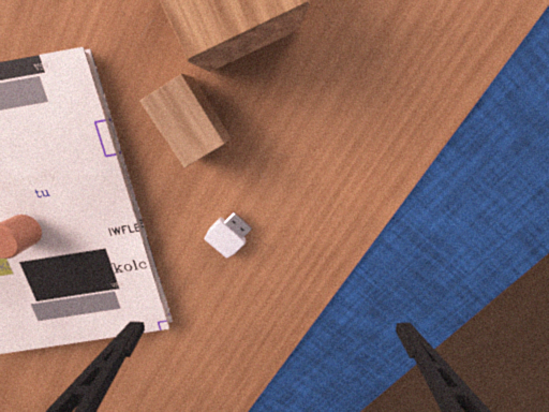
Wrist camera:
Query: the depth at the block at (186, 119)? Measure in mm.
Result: The depth is 185 mm.
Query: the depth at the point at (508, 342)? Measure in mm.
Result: The depth is 1366 mm.
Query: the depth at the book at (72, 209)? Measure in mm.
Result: The depth is 222 mm.
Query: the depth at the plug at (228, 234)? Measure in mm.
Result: The depth is 229 mm.
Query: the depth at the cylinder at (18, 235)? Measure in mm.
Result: The depth is 205 mm.
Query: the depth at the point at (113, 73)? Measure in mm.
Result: The depth is 206 mm.
